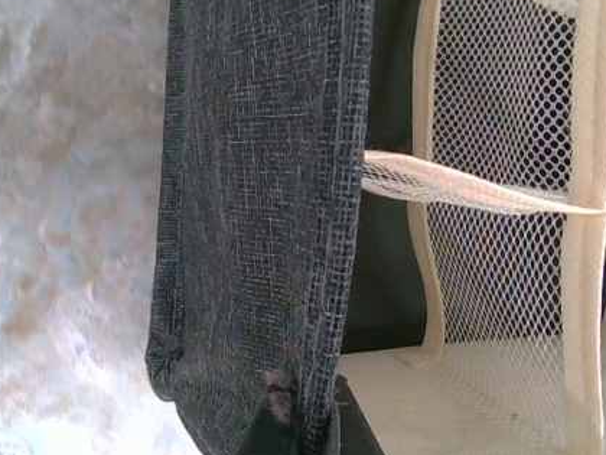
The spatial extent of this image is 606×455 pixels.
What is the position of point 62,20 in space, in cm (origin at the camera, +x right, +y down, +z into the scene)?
(-6.3, -5.4, 14.6)

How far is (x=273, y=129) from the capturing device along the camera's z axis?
0.100m

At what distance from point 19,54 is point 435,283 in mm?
137

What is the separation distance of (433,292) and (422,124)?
0.053 m

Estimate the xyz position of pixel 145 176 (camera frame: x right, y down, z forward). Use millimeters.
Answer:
(-44, -14, 158)

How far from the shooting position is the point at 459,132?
176mm

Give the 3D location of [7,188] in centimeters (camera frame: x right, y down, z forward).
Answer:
(-7.6, -1.0, 14.4)

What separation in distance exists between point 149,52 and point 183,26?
1.7 cm

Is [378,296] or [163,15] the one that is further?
[378,296]

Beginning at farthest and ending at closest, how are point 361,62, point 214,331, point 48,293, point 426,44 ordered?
point 426,44 > point 48,293 > point 214,331 > point 361,62

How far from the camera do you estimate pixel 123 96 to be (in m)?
0.154

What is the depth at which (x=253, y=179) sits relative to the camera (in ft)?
0.352

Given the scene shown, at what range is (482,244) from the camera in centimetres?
17.0

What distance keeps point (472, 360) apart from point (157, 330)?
3.71 inches

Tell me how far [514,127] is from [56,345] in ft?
0.476

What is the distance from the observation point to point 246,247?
0.367ft

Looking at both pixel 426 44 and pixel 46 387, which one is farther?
pixel 426 44

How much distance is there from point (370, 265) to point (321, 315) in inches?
4.10

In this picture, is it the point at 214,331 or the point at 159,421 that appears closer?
the point at 214,331

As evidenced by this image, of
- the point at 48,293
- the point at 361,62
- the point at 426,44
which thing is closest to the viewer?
the point at 361,62

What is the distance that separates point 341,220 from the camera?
81 millimetres

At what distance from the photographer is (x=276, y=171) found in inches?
3.93

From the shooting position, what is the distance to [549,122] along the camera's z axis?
0.166m
